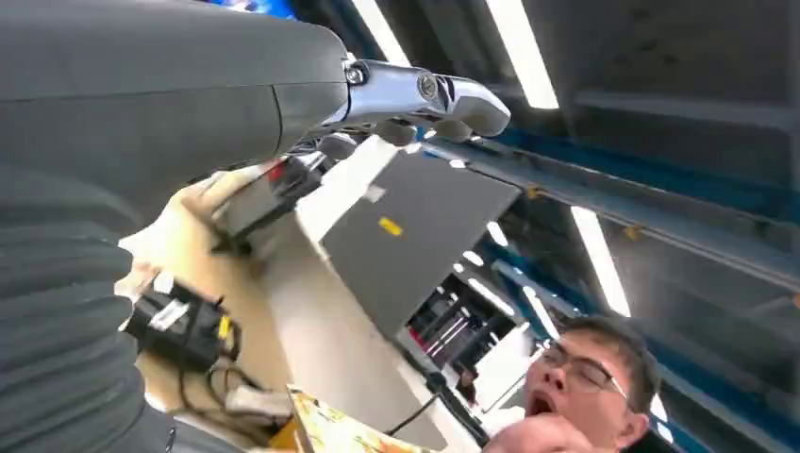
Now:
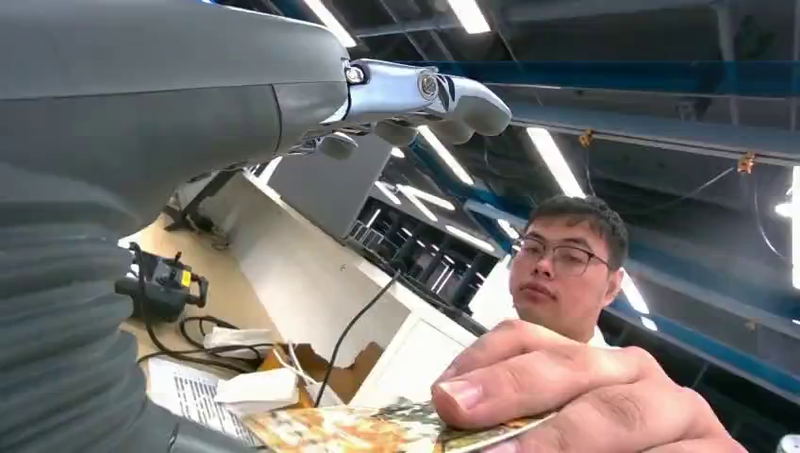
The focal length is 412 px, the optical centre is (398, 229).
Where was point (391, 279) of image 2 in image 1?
[432, 397]
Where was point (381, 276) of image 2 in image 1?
[421, 391]
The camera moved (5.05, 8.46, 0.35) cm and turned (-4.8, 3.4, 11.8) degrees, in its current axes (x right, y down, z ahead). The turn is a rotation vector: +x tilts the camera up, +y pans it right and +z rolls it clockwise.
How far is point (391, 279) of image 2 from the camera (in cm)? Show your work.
Same point in image 1: (432, 397)
Lens distortion: small
Without the rotation = (432, 397) rotated by (4.8, -3.4, -11.8) degrees = (436, 350)
Parallax in y = 350 − 279 = 71 px
Pixels from centre = 350 − 229 = 121 px
Depth = (focal length × move down − pixels from centre × move ahead) / parallax = (412 × 8.46 − 121 × 0.35) / 71 = (3485.52 − 42.35) / 71 = 3443.17 / 71 = 48.5 cm
